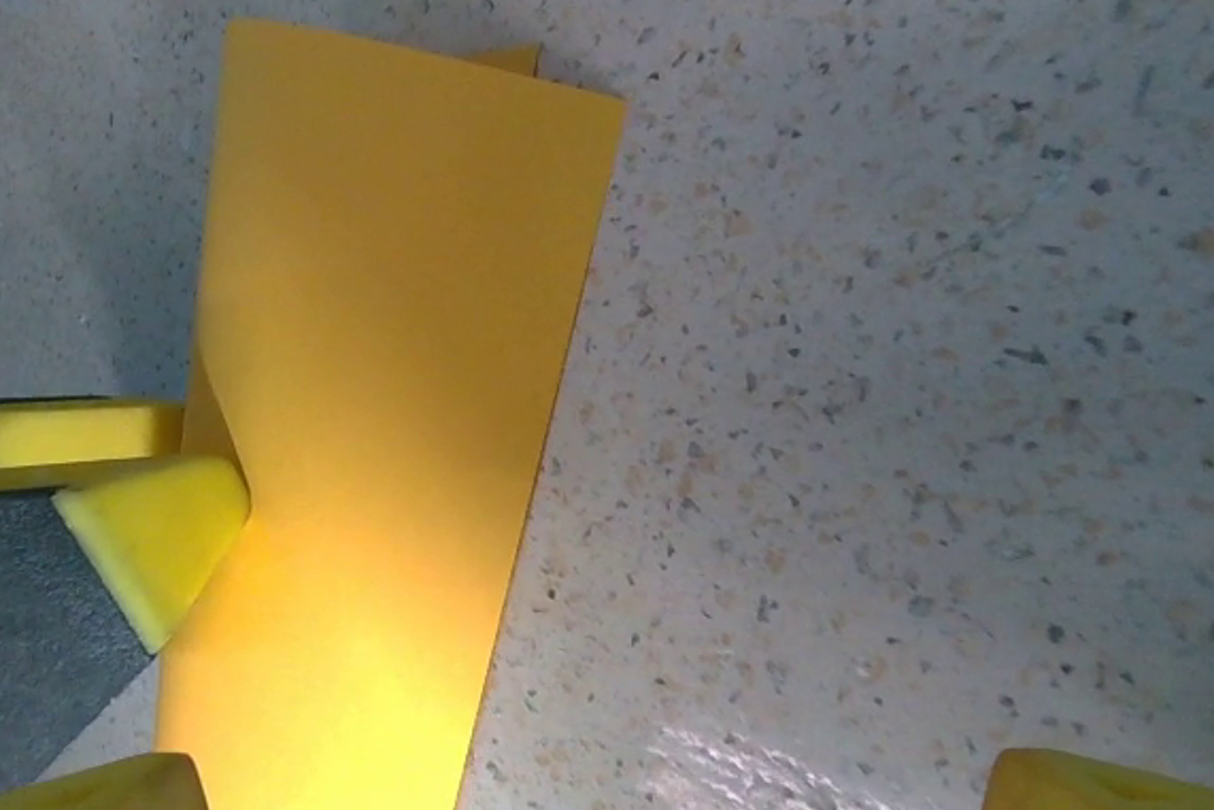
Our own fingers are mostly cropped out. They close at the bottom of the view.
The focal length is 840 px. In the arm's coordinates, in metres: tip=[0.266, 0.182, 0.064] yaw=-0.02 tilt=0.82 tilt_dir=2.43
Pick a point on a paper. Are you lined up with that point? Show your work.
Paper: at (385, 456)
Spot straight below the gripper: (805, 701)
Offset right in the picture ≈ -0.084 m
Offset up in the picture ≈ 0.043 m
Picture right, in the arm's axes = (cos(yaw), sin(yaw)) = (cos(-0.02), sin(-0.02)) = (1.000, -0.020)
Picture up, in the arm's axes = (-sin(yaw), cos(yaw)) = (0.020, 1.000)
Move = offset right * picture right + offset up * picture up = -0.084 * (1.000, -0.020) + 0.043 * (0.020, 1.000) = (-0.083, 0.045) m
Goal = tip + move = (0.266, 0.182) + (-0.083, 0.045) = (0.183, 0.227) m
Length of the move = sqrt((-0.083)^2 + 0.045^2) = 0.094 m
Lined up (within 0.02 m)? 0.094 >= 0.02, so no
